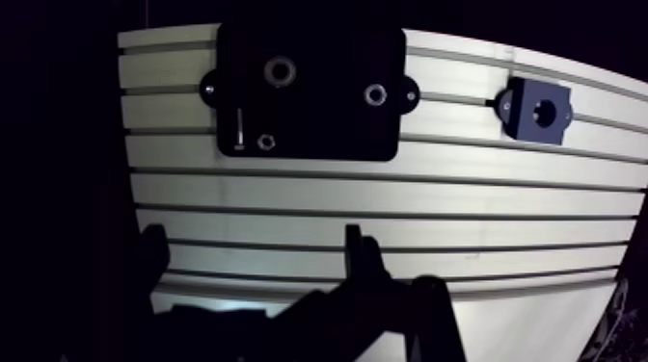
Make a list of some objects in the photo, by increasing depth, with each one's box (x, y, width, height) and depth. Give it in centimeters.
metal ring: [264, 56, 32, 32]; 37.4 cm
black block with hole: [494, 77, 79, 67]; 37.6 cm
metal ring: [364, 84, 23, 23]; 38.7 cm
metal bolt: [257, 134, 19, 17]; 40.4 cm

